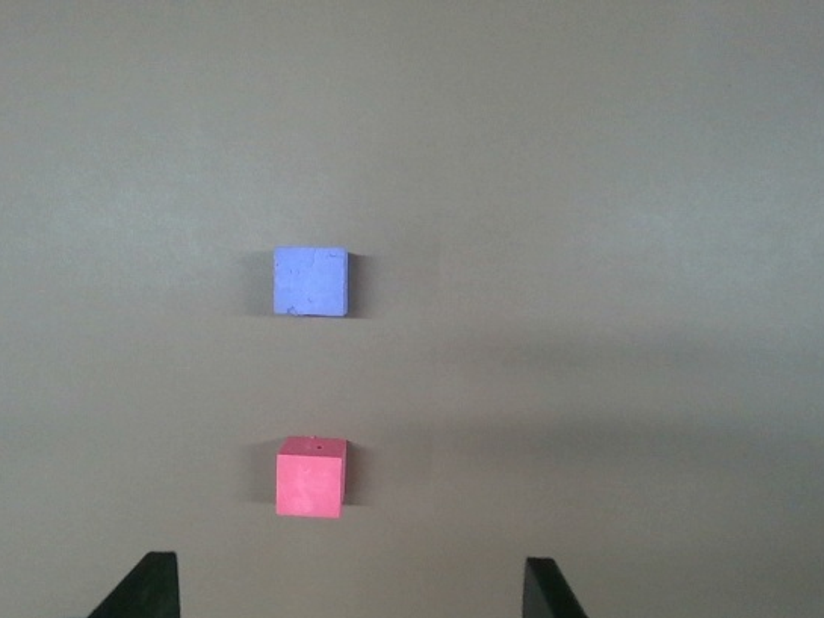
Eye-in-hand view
Any idea how wide the pinkish-red block near (312, 464) is?
Answer:
6.1 cm
Set the gripper width for the purple block near (309, 272): how wide is it?
Answer:
6.3 cm
Camera-to-purple block near (309, 272) range?
Answer:
51.3 cm
